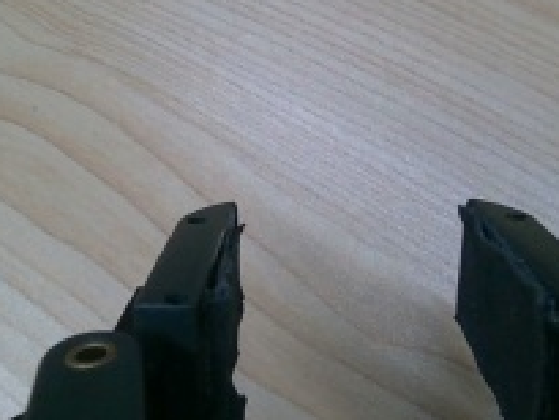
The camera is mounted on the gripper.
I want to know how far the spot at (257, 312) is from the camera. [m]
0.129 metres.
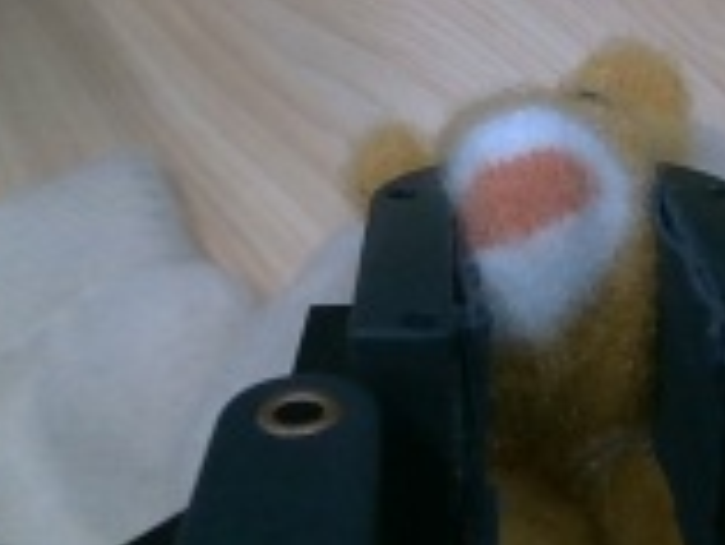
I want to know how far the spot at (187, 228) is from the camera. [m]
0.268 metres.
